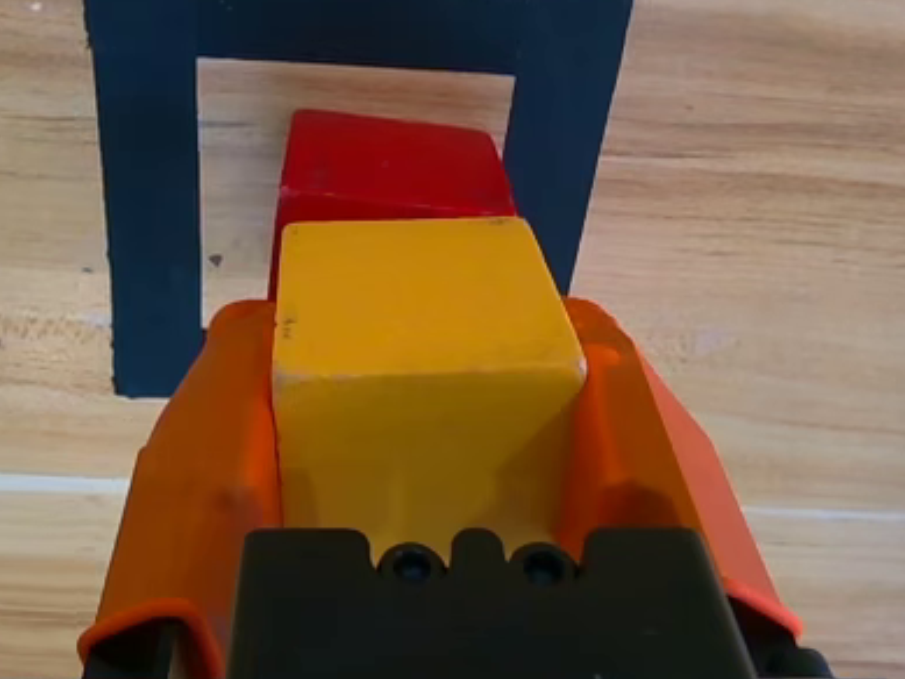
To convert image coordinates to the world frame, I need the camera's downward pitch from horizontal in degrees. 56°
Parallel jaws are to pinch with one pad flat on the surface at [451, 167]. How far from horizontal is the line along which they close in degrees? 2°
